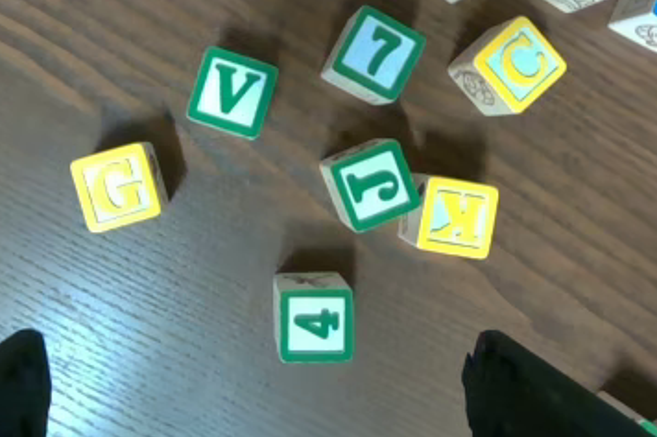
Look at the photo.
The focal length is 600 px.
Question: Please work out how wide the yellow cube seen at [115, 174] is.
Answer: Approx. 3.3 centimeters

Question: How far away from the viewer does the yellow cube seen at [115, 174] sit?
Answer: Approx. 23.9 centimeters

